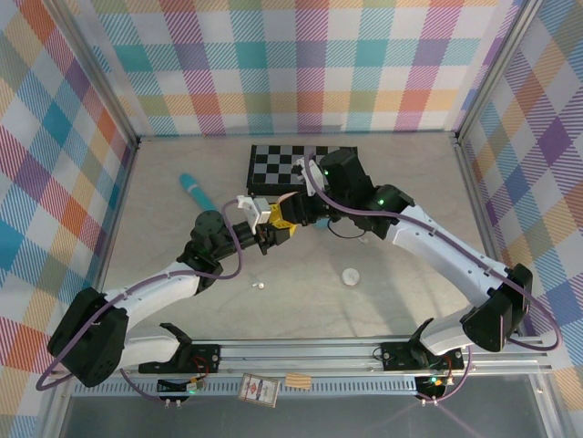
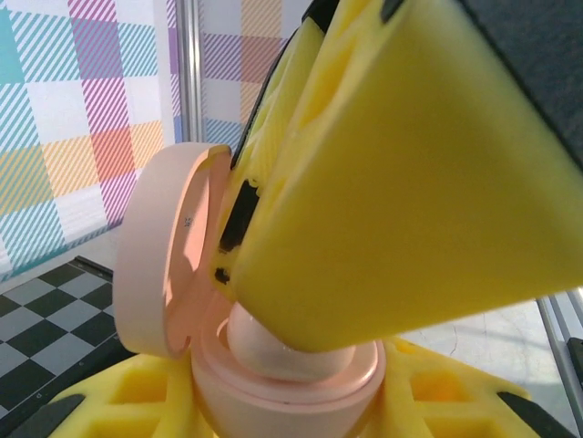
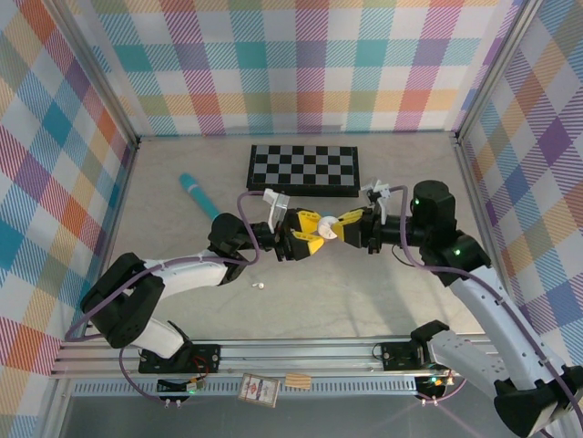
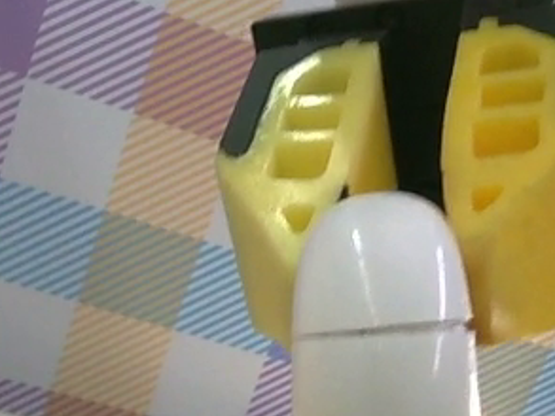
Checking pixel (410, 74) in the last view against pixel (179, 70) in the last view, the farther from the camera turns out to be pixel (179, 70) in the last view.
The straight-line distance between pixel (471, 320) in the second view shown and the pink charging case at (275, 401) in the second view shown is 0.516 m.
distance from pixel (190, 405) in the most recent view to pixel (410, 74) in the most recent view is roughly 0.588 m
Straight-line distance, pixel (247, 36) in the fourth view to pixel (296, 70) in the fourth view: 0.506 m.
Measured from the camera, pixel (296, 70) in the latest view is 0.144 m away.
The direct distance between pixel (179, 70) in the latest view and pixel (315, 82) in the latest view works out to 0.513 m.
